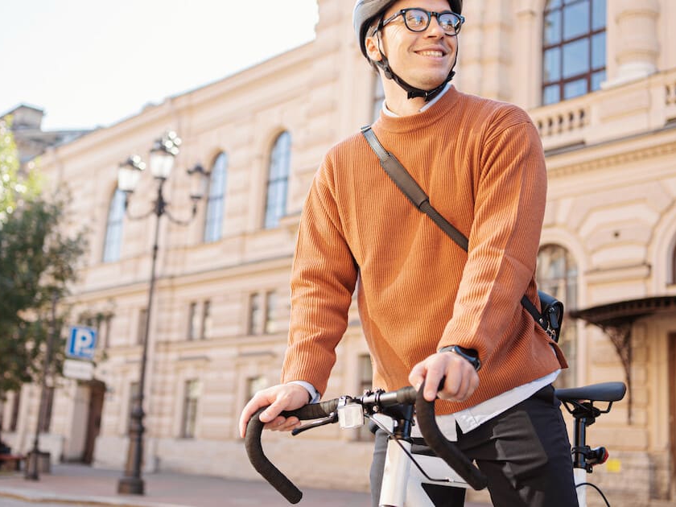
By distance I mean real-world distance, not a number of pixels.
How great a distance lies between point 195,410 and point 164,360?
2188 millimetres

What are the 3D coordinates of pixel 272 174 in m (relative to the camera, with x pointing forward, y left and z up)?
(26.03, 1.93, 2.33)

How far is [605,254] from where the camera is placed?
15.6 metres

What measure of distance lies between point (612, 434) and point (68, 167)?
25.1m

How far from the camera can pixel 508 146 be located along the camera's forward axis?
2.27 m

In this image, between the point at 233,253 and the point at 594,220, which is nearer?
the point at 594,220

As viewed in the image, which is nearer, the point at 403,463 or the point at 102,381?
the point at 403,463

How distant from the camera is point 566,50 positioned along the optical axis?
18047mm

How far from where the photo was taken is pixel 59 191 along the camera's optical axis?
26.4m

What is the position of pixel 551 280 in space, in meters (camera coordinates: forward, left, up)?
(16.50, -3.91, -0.49)

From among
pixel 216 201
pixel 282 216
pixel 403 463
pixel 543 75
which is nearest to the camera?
pixel 403 463

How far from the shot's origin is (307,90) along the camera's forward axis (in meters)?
24.8

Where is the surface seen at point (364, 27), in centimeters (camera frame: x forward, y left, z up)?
(249, -7, 63)

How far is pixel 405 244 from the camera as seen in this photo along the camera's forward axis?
233cm

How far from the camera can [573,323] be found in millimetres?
16001

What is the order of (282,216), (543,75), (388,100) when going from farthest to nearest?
(282,216) > (543,75) > (388,100)

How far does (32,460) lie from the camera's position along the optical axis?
19113 mm

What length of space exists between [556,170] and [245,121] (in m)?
12.7

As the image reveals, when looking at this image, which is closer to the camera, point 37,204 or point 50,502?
point 50,502

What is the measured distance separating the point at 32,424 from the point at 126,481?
708 inches

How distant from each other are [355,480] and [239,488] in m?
2.48

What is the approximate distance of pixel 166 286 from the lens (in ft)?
89.7

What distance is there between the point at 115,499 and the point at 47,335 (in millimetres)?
10230
